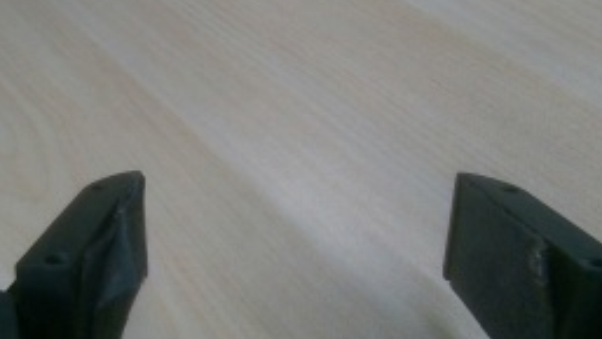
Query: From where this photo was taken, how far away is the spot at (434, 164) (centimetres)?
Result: About 14.4 centimetres from the camera.
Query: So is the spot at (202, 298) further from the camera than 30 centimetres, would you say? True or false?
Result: false
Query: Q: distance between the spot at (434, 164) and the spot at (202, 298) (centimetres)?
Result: Somewhere around 7.2 centimetres.
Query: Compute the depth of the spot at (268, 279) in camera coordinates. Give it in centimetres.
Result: 13.2 centimetres.
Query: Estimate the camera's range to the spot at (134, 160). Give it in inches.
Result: Its depth is about 6.0 inches.
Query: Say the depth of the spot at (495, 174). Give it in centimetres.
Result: Roughly 14.1 centimetres.
